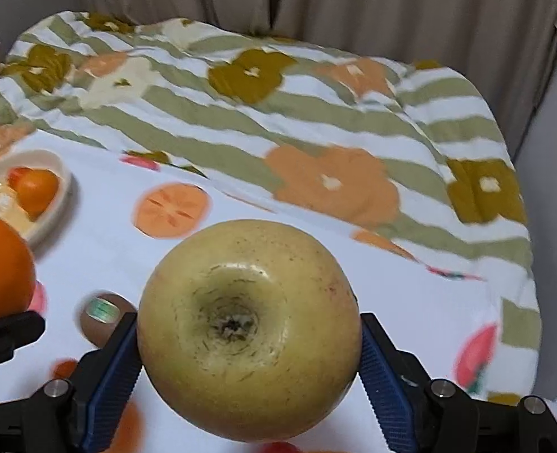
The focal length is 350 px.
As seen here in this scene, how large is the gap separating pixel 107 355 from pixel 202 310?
0.032m

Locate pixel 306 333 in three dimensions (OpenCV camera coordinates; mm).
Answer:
(7, 25, 79)

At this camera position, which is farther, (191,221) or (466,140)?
(466,140)

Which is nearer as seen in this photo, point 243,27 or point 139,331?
point 139,331

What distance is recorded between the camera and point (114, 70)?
3.098 ft

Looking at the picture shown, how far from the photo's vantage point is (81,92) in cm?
89.4

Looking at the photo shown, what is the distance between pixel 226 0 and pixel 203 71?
38.9 centimetres

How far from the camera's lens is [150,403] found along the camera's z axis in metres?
0.234

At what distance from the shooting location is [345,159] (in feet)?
2.323

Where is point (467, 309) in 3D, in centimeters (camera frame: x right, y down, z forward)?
(18.7, 7.9, 29.5)

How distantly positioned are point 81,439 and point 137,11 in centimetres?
174.1

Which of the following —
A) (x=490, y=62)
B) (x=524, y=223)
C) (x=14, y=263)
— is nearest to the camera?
(x=14, y=263)

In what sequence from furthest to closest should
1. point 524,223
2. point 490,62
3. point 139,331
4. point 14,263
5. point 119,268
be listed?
point 490,62 > point 524,223 > point 119,268 > point 14,263 > point 139,331

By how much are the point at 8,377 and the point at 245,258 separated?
0.301m

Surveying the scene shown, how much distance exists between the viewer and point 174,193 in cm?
38.4

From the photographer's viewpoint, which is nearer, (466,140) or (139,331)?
(139,331)

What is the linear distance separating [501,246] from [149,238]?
576mm

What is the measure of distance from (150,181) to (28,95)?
88.3 centimetres

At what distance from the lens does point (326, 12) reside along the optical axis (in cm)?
107.0

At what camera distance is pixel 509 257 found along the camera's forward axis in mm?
511

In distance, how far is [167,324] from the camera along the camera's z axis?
82 millimetres

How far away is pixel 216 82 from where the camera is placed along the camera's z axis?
35.69 inches

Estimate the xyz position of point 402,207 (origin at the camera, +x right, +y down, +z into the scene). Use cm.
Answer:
(23.5, -3.6, 62.5)
